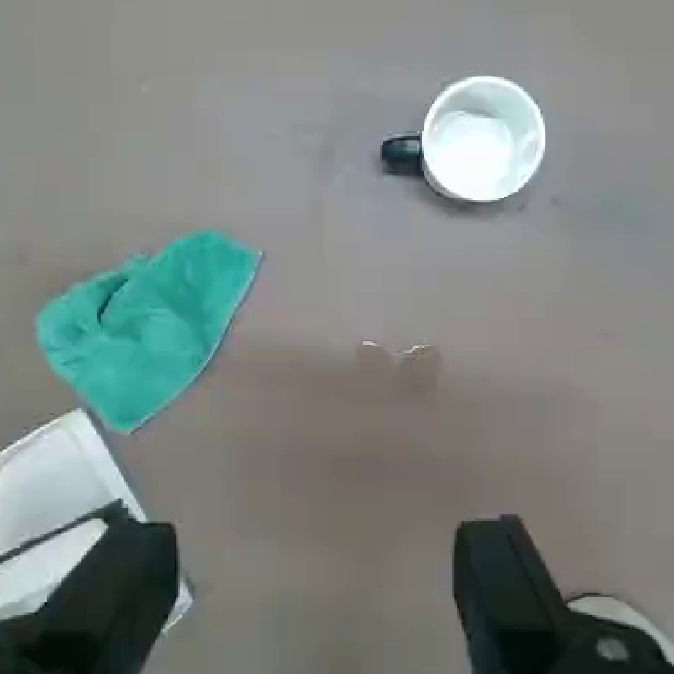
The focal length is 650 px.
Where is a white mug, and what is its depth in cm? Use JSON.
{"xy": [478, 150], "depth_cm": 57.2}
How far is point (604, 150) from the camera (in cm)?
58.7
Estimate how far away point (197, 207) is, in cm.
59.4
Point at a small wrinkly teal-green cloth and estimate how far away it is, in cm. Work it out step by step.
Position in the image: (133, 331)
Edges: (71, 383), (241, 243)
Size in pixels = √((241 - 71)² + (383 - 243)²) = 220 px
True size ≈ 20.6 cm
Depth = focal length × true size / size in pixels = 650 × 20.6 / 220 = 60.9 cm
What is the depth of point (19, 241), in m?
0.60
